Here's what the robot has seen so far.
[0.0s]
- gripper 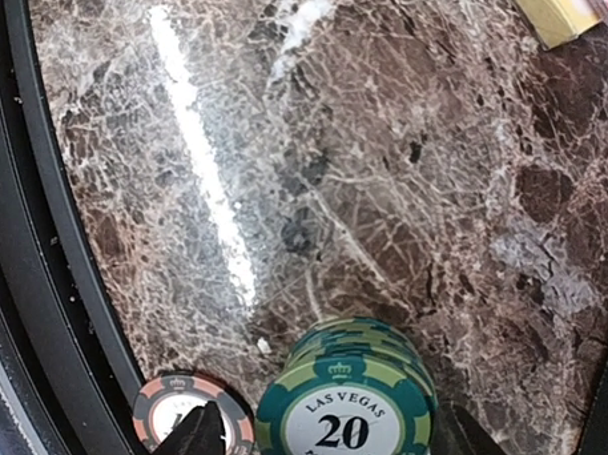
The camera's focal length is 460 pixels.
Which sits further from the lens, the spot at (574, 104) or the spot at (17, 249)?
The spot at (17, 249).

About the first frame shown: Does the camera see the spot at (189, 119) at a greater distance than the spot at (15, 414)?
No.

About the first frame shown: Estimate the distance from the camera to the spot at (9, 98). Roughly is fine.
~12 cm.

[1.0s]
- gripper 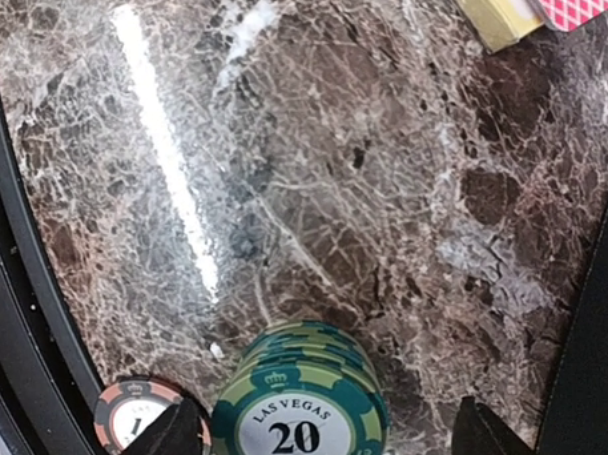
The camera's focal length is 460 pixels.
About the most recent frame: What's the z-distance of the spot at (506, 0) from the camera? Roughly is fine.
~9 cm.

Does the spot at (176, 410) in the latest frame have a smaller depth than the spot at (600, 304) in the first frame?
Yes.

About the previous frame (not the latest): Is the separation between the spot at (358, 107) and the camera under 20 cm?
Yes.

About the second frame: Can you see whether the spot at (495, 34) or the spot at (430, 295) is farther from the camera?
The spot at (430, 295).

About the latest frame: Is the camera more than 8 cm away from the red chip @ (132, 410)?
Yes.

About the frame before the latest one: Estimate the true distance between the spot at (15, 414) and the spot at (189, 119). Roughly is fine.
~13 cm.

